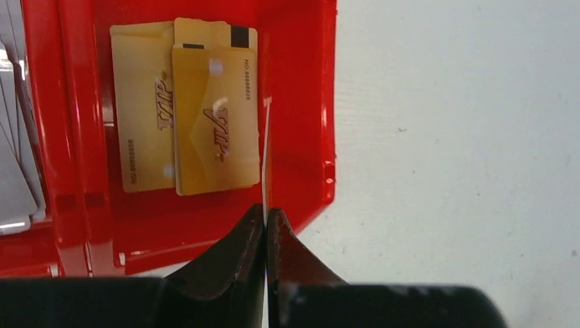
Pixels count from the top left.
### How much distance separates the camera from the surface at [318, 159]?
Approximately 194 millimeters

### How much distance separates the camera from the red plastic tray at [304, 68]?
Approximately 196 millimeters

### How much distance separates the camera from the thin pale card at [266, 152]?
Approximately 236 millimeters

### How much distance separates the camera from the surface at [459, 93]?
Approximately 351 millimeters

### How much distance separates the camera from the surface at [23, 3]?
Approximately 120 millimeters

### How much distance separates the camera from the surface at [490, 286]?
Approximately 424 millimeters

